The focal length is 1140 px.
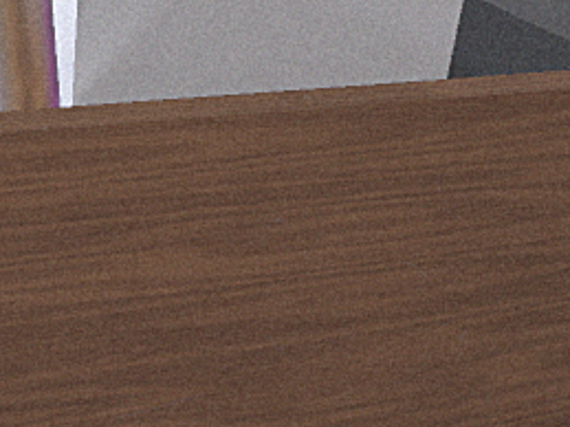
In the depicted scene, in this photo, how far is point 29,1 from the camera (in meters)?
0.689

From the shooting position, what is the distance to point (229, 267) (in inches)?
18.20

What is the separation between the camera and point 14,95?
0.705 meters

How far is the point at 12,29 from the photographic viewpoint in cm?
69.1
